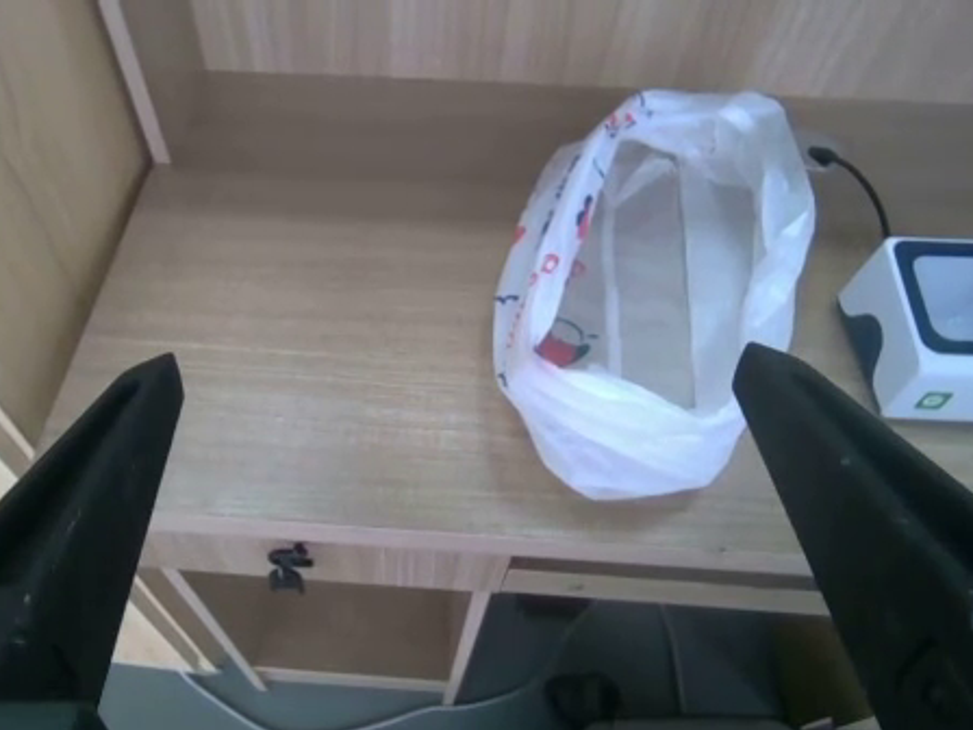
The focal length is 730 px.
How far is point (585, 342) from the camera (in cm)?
50.6
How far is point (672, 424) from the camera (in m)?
0.378
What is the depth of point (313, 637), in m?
0.965
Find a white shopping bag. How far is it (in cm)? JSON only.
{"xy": [648, 283], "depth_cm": 53.2}
